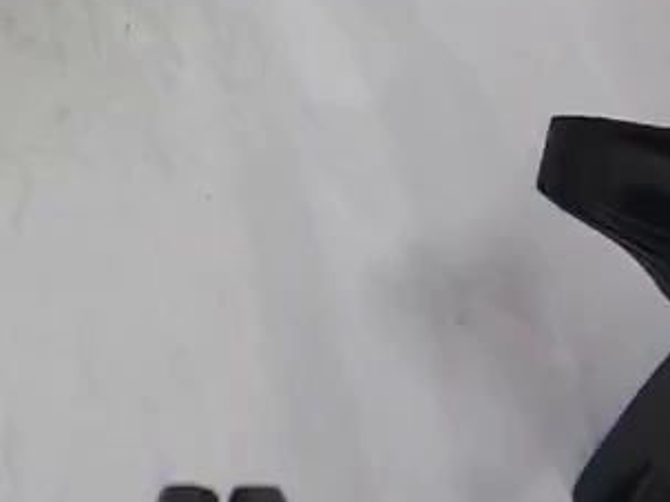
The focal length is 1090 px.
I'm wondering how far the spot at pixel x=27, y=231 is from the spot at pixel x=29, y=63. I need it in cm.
5.6cm
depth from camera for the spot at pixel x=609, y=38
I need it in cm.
Looks like 63.6cm.
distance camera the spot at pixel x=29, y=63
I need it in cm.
Roughly 28.4cm from the viewpoint.
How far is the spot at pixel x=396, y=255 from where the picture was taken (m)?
Depth: 0.362m.
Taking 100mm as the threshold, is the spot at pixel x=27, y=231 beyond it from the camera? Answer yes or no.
Yes
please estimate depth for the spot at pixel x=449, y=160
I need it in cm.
Somewhere near 42.5cm.
